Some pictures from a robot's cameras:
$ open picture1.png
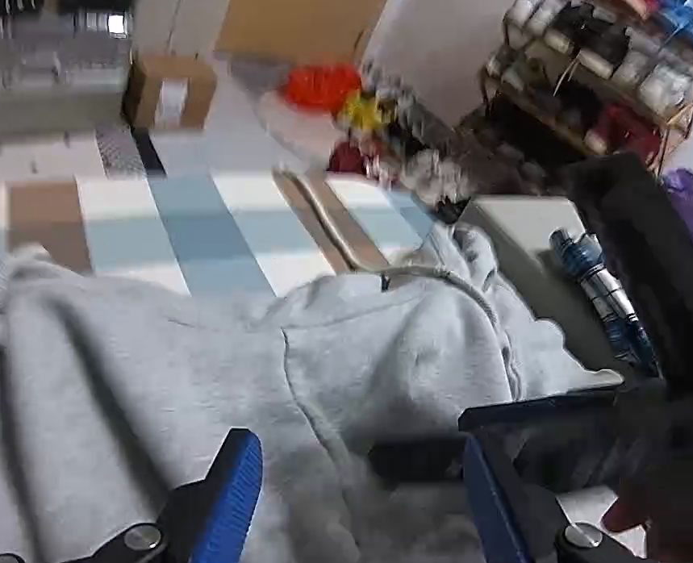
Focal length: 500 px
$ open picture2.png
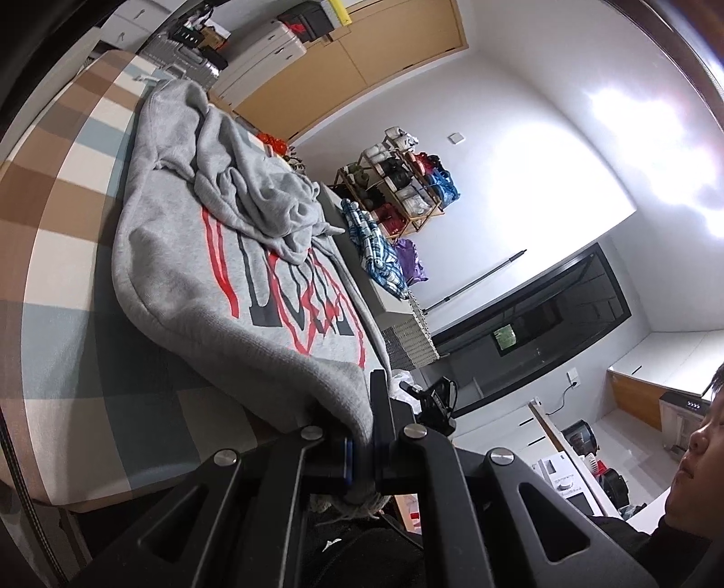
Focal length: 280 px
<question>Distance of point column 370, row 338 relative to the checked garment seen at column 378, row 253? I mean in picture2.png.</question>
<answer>0.7 feet</answer>
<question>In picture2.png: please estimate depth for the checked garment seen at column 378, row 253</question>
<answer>2.1 feet</answer>
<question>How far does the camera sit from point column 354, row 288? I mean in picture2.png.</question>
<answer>1.8 feet</answer>
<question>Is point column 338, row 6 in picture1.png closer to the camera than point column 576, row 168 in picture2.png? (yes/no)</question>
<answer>no</answer>
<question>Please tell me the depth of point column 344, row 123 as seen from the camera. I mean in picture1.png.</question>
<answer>5.4 feet</answer>
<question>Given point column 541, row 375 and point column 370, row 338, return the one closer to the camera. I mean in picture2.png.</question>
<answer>point column 370, row 338</answer>
